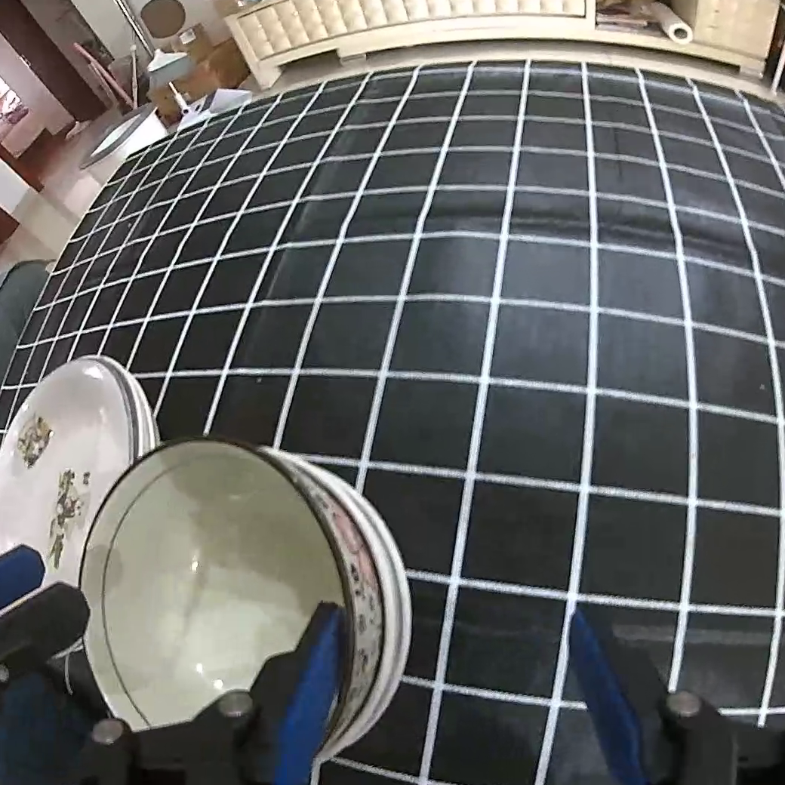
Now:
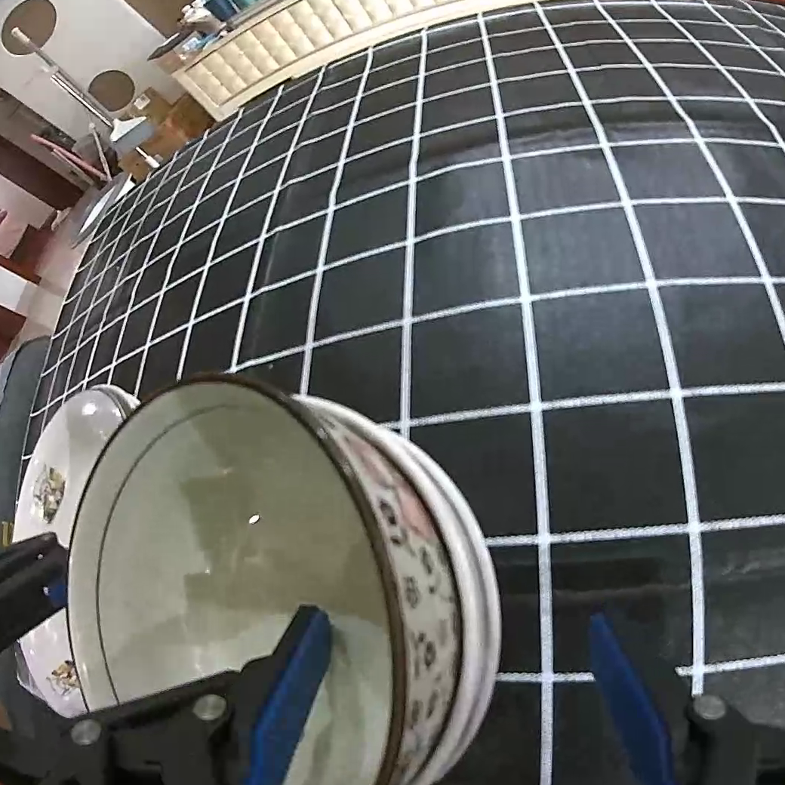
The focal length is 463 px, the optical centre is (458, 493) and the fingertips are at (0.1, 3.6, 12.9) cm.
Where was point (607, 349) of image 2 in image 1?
[539, 439]
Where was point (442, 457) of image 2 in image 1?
[387, 500]
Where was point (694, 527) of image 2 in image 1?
[572, 596]
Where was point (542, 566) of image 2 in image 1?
[449, 601]
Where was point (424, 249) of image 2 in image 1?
[411, 309]
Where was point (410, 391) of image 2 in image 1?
[374, 437]
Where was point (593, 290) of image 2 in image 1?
[541, 385]
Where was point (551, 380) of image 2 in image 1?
[488, 455]
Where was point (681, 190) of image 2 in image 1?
[646, 305]
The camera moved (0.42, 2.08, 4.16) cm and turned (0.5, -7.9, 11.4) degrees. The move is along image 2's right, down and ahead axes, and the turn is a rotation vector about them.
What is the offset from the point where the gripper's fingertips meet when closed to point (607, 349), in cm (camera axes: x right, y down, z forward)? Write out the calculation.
In image 1: (539, 439)
Lens distortion: too large to triangulate
Estimated depth: about 15.6 cm
Right of the camera: about 5.4 cm
Down from the camera: about -5.2 cm
From the fingertips = (right, down, depth) - fingertips = (5.4, -5.2, 15.6) - (0.1, 3.6, 12.9) = (5.3, -8.8, 2.7) cm
Is that point where the fingertips would close? no
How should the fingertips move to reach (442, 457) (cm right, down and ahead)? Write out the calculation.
In image 1: (387, 500)
Lens distortion: small
With the camera's turn undone = (387, 500) rotated by (-0.5, 7.9, -11.4) degrees = (454, 511)
Parallax in y = 511 - 457 = 54 px
Pixels from centre = 511 - 493 = 18 px
Depth = (focal length * move down - pixels from centre * move ahead) / parallax = (463 * 2.08 - 18 * 4.16) / 54 = (963.04 - 74.88) / 54 = 888.16 / 54 = 16.4 cm
Right of the camera = (x - centre x) * depth / focal length = (442 - 458) * 16.4 / 463 = -0.6 cm
Down from the camera = (y - centre y) * depth / focal length = (457 - 493) * 16.4 / 463 = -1.3 cm
From the fingertips = (right, down, depth) - fingertips = (-0.6, -1.3, 16.4) - (0.1, 3.6, 12.9) = (-0.7, -4.9, 3.5) cm
Is that point where the fingertips would close? no
